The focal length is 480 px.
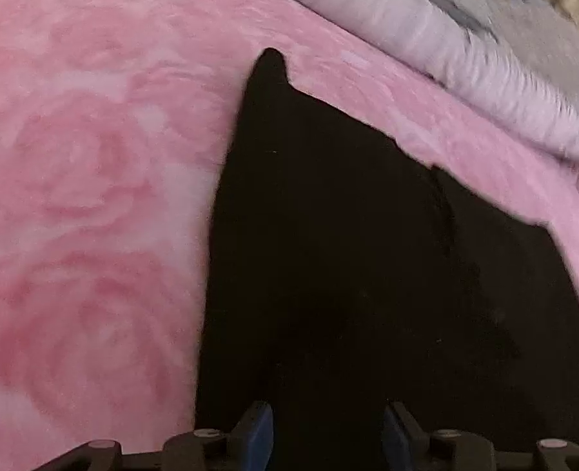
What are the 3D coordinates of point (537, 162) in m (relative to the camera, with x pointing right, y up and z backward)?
(0.463, 0.149, -0.819)

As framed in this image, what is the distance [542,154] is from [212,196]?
2.702ft

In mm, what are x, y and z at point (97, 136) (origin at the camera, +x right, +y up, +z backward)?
(-119, 63, -277)

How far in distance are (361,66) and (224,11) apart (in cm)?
20.2

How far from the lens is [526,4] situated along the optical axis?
1.244 meters

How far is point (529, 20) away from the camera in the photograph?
1151mm

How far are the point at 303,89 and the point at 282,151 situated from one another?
162mm

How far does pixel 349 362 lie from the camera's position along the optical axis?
0.772 feet

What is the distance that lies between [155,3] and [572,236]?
673 millimetres

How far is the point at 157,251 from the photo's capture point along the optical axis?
9.34 inches

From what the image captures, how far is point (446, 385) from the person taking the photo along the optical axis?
0.257 meters

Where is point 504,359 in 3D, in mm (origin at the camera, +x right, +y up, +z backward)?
(155, -86, -313)

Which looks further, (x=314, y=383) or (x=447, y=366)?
(x=447, y=366)

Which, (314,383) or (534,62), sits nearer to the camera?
(314,383)

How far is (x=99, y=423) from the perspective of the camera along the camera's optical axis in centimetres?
16.0

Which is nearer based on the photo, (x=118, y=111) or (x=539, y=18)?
(x=118, y=111)

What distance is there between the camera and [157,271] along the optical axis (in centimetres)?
22.8

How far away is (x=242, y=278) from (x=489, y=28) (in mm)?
861

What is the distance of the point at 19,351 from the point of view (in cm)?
16.2

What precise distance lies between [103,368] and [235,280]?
8.6 centimetres

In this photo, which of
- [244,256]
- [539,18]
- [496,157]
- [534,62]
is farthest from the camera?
[539,18]

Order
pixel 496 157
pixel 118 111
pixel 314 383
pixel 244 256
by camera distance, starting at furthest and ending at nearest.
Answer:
pixel 496 157
pixel 118 111
pixel 244 256
pixel 314 383

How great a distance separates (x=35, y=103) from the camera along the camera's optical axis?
0.268 metres
